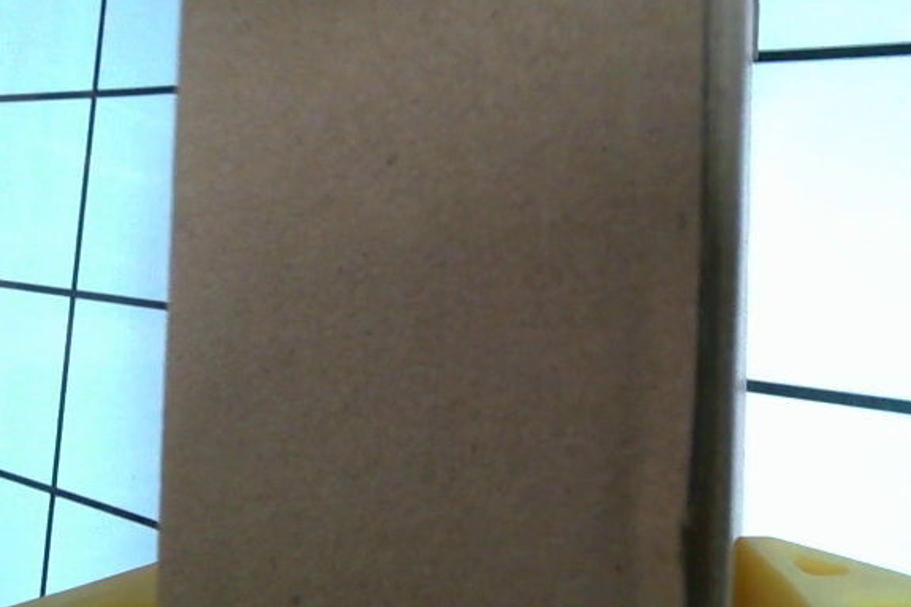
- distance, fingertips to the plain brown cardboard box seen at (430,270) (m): 0.052
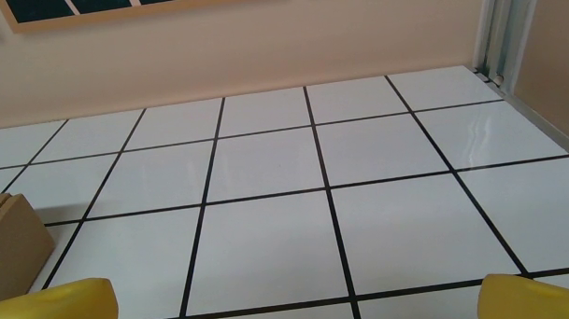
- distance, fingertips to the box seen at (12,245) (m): 0.228
